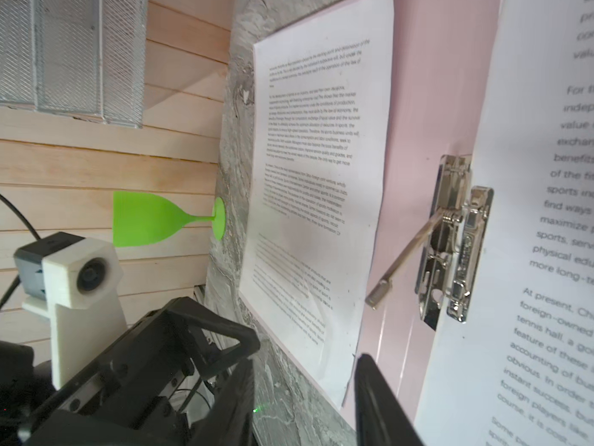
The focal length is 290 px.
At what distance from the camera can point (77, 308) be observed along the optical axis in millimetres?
172

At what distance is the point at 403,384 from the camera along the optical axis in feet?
0.634

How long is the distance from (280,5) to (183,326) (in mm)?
342

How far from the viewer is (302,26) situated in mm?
287

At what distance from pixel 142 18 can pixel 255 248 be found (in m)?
0.336

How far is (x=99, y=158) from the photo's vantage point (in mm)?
502

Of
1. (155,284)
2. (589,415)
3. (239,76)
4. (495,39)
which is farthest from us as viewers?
(155,284)

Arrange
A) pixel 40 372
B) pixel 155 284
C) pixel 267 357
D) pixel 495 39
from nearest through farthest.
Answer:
pixel 495 39 → pixel 40 372 → pixel 267 357 → pixel 155 284

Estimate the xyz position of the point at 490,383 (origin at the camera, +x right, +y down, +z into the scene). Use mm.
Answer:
(97, 75, 146)

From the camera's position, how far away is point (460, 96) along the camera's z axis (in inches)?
6.18

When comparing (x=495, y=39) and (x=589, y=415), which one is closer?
(x=589, y=415)

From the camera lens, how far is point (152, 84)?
505 millimetres

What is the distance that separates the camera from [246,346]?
0.693 feet

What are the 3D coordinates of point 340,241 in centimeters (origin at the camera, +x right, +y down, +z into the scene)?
(3.6, 1.4, 24.2)

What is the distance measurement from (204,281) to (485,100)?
65.4cm

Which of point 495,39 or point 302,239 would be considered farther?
point 302,239

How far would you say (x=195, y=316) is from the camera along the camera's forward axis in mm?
224

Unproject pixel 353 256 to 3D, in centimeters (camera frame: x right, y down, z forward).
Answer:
(4.5, 2.5, 22.9)

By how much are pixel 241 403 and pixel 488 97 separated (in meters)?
0.166

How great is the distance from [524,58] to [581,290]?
9.8 centimetres

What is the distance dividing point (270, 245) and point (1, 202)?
45.3 cm

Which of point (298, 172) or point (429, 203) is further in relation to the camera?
point (298, 172)

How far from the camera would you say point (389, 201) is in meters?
0.199
